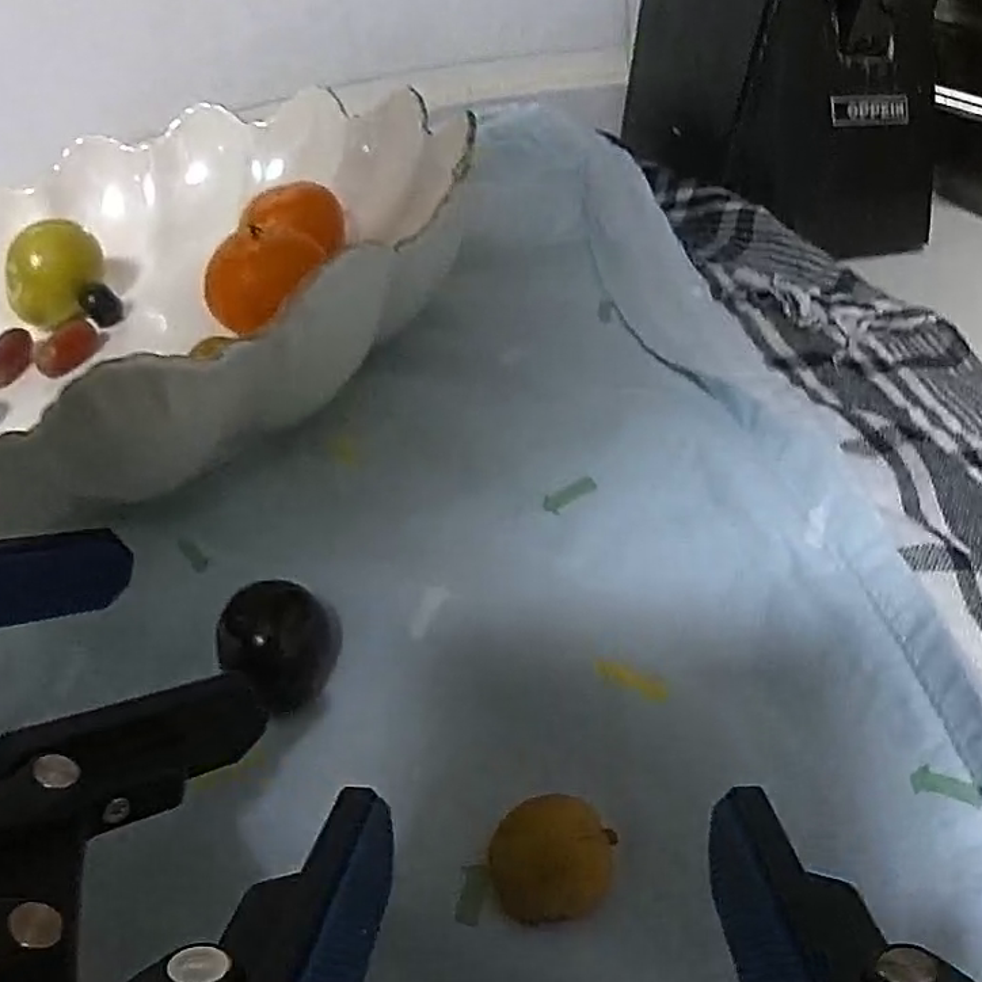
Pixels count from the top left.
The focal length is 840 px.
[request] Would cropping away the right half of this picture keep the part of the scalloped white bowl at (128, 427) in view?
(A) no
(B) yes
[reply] (B) yes
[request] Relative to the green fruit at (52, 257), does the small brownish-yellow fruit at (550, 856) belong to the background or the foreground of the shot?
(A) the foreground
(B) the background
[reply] (A) the foreground
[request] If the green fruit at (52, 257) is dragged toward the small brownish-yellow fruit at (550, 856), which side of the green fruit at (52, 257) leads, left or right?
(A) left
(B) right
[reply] (B) right
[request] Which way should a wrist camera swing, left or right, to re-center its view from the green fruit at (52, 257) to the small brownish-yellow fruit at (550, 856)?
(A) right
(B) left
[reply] (A) right
